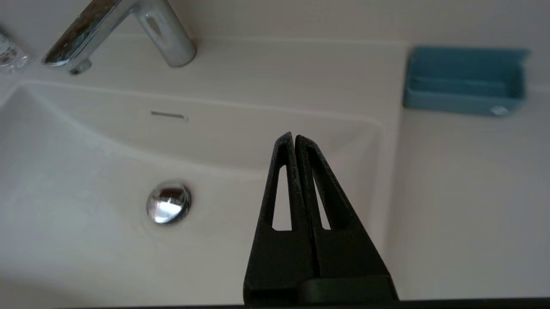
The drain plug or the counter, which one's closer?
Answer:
the counter
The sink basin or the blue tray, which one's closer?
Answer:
the blue tray
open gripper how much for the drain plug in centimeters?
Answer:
about 7.0 centimeters
